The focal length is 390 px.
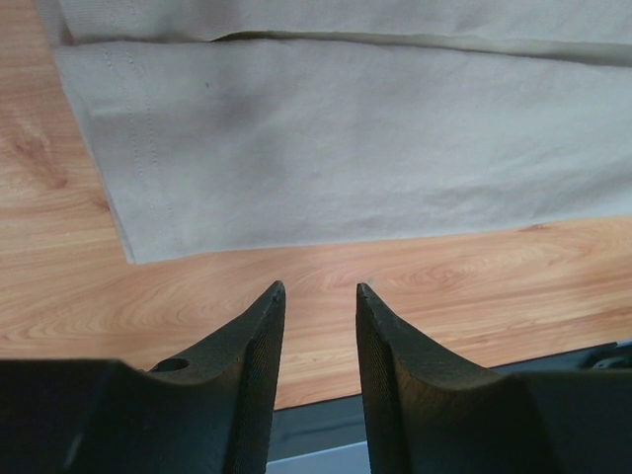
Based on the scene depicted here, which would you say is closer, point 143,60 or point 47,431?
point 47,431

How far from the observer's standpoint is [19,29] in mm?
129

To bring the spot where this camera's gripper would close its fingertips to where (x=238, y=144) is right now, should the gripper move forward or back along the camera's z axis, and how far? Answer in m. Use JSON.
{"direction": "forward", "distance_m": 0.024}

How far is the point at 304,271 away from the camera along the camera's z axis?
24.0 cm

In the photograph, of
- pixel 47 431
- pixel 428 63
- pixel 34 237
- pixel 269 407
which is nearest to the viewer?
pixel 47 431

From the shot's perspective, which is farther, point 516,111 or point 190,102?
point 516,111

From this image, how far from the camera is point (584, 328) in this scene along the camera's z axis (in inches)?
15.08

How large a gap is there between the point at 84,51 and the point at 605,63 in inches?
8.85

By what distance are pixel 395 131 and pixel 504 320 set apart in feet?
0.766

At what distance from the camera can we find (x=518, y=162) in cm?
21.3

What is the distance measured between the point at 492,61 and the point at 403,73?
0.041m

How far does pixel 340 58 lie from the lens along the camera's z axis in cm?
15.6

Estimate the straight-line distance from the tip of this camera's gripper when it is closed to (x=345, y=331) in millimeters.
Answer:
158

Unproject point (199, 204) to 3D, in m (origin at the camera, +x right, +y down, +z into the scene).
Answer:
(-0.060, -0.017, 0.189)

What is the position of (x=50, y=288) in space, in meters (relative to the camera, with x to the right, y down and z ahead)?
(-0.149, 0.027, 0.208)

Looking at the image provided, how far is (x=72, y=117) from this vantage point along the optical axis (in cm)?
15.1

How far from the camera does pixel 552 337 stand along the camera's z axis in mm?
383

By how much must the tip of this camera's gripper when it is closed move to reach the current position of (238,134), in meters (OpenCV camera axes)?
(-0.036, -0.067, 0.021)

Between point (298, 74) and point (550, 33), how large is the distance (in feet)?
0.359

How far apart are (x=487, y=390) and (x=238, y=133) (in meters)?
0.154

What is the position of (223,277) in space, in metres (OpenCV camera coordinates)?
(-0.059, 0.023, 0.230)

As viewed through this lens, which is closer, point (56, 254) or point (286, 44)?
point (286, 44)

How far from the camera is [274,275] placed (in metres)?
0.238

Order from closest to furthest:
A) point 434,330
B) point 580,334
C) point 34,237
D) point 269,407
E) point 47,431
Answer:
point 47,431, point 269,407, point 34,237, point 434,330, point 580,334

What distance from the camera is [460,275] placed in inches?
10.93

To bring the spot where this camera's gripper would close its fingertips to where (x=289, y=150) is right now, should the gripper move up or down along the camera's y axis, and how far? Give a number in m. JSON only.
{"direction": "up", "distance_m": 0.062}
